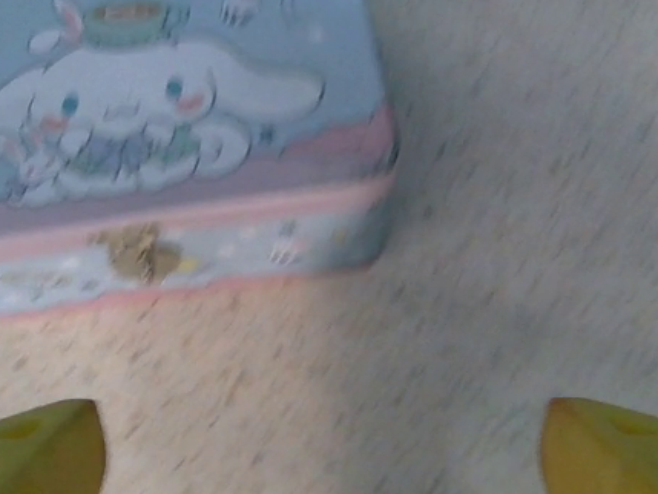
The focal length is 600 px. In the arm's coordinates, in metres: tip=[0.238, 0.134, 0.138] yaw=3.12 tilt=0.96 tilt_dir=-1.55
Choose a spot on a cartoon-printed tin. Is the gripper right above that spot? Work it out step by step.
Cartoon-printed tin: at (138, 109)
Going straight down, the gripper lands at: (344, 487)
Offset right in the image: about -0.060 m
Offset up in the image: about 0.105 m
Image right, in the arm's axes = (cos(yaw), sin(yaw)) = (cos(3.12), sin(3.12)) = (-1.000, 0.022)
Image up, in the arm's axes = (-sin(yaw), cos(yaw)) = (-0.022, -1.000)
Move = offset right * image right + offset up * image up = -0.060 * (-1.000, 0.022) + 0.105 * (-0.022, -1.000) = (0.058, -0.106) m
New position = tip + move = (0.238, 0.134) + (0.058, -0.106) = (0.296, 0.028) m
Distance to move = sqrt(0.058^2 + (-0.106)^2) = 0.121 m
Lined up (within 0.02 m)? 0.121 >= 0.02, so no
